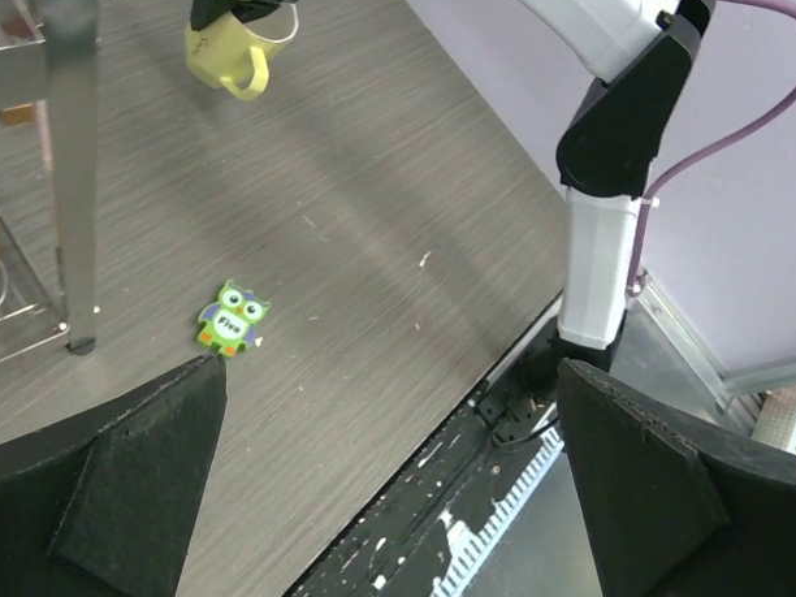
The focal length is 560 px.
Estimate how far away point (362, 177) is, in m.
0.69
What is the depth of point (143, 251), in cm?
54.2
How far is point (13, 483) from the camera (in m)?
0.07
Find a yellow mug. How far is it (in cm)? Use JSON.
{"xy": [232, 48], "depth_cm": 52.7}
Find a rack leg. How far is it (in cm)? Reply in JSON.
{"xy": [79, 262], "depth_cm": 34.7}
